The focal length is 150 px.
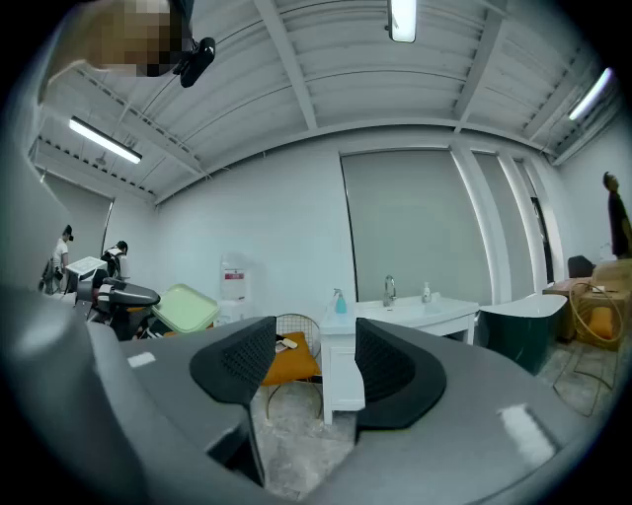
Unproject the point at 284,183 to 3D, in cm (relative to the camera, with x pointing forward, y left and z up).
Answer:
(159.7, 35.9, 74.1)

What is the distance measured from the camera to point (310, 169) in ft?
5.10

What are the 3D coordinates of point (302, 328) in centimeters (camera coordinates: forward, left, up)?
(123.7, 12.4, -71.6)

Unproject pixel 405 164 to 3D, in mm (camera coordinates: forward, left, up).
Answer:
(1463, -1043, 999)

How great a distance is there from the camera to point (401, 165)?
57.92 inches

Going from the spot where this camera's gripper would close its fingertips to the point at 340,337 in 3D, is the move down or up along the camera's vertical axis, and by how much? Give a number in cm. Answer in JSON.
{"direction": "down", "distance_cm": 44.1}

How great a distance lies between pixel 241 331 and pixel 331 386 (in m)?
1.04

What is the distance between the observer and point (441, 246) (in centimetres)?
123.8

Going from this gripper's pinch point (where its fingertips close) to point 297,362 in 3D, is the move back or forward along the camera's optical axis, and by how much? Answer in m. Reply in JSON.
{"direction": "forward", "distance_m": 0.685}

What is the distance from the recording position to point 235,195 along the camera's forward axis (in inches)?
69.18

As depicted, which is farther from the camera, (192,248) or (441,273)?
(192,248)

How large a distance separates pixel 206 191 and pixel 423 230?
2956 mm

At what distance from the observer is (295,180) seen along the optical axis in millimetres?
1572

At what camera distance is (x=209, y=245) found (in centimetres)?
172.3

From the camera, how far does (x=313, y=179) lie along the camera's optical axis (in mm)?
1520

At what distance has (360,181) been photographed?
5.064 ft

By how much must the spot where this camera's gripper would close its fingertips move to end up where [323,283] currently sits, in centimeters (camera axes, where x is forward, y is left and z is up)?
(119.8, -6.8, -25.5)

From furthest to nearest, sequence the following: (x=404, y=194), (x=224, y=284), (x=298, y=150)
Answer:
(x=298, y=150)
(x=404, y=194)
(x=224, y=284)

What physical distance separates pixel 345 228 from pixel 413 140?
4.627 ft

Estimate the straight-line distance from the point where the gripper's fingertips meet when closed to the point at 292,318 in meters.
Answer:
1.34

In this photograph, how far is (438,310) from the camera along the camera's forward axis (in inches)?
32.15

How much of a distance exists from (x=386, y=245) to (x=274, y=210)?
4.005 feet

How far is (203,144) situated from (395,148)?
255.4 centimetres

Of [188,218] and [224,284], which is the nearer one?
[224,284]

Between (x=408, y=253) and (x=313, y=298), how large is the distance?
99.6 centimetres

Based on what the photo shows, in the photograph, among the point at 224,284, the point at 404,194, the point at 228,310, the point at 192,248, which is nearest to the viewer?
the point at 228,310

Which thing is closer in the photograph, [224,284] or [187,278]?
[224,284]
